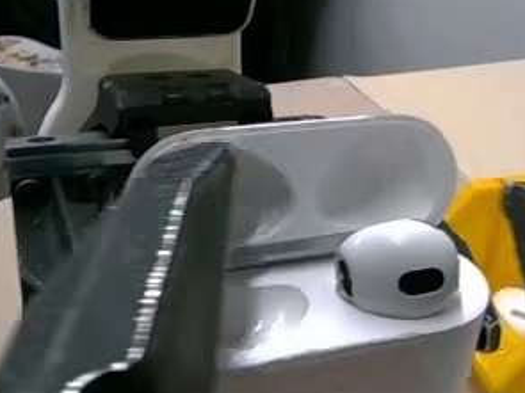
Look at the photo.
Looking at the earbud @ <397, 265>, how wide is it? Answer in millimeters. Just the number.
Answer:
18
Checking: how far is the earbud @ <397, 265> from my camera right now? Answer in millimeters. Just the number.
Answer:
105
